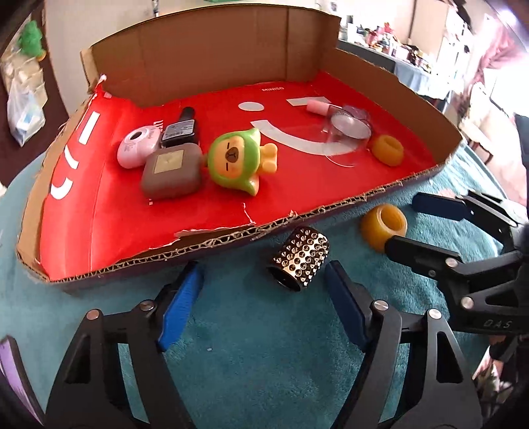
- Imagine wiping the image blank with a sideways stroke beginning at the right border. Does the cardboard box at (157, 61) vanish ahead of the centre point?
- no
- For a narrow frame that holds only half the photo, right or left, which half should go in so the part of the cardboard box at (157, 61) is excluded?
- right
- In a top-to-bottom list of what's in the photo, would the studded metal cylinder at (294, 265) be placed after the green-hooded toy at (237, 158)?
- yes
